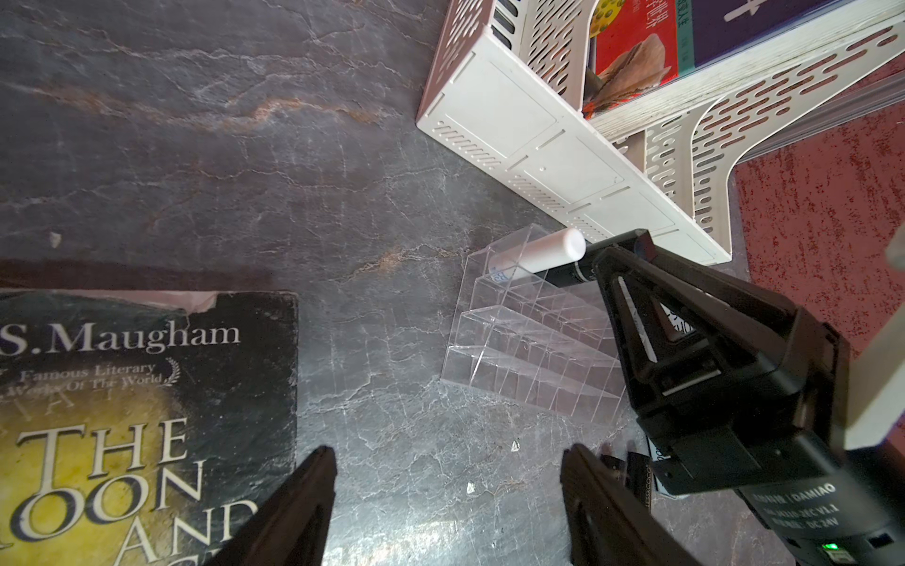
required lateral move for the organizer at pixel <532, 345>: right
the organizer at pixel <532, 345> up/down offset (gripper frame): 8.0 cm down
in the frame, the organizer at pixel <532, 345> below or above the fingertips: above
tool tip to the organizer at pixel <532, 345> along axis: 15.6 cm
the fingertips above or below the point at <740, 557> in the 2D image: above
